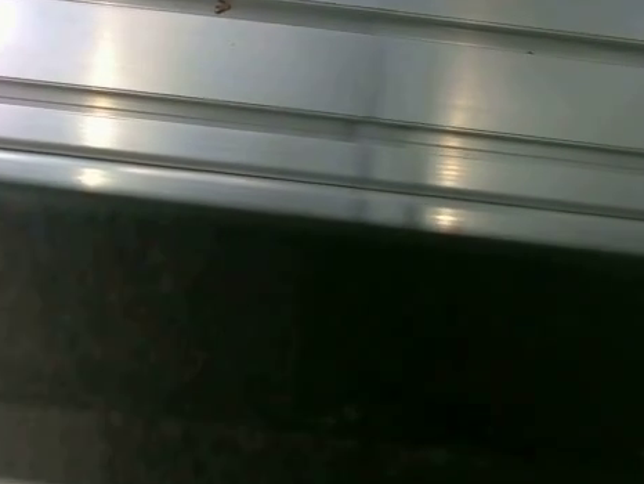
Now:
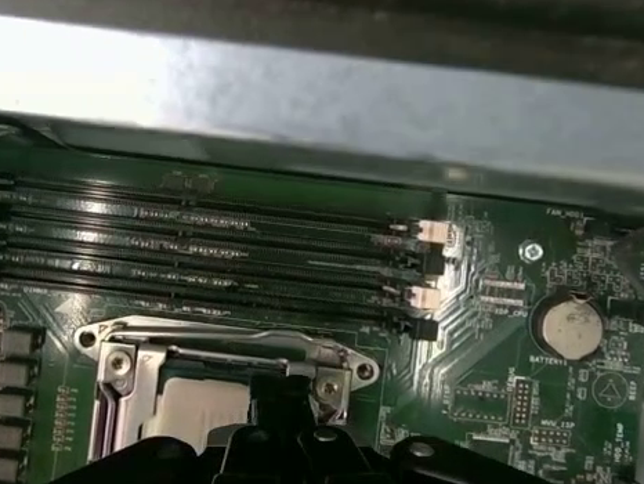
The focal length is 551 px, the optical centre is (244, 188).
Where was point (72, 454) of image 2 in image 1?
out of view
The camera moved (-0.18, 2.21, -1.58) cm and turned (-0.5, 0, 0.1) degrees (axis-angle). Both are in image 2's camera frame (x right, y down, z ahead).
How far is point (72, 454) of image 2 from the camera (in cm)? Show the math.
In image 1: out of view, so can't triangulate
Depth by eye ≈ 18.3 cm
